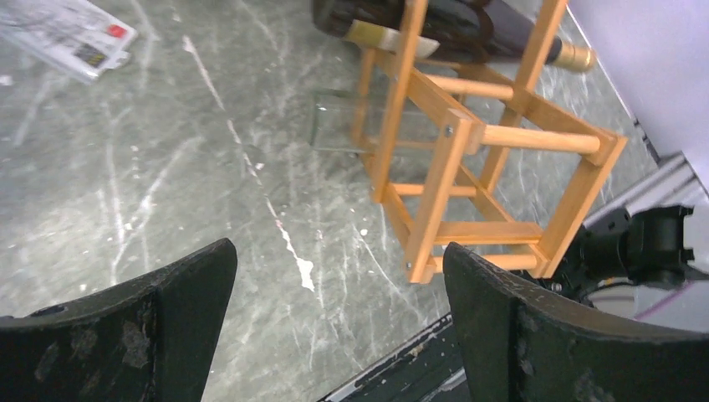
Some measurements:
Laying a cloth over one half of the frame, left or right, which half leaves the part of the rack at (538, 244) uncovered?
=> left
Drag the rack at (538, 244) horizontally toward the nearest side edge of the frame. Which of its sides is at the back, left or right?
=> left
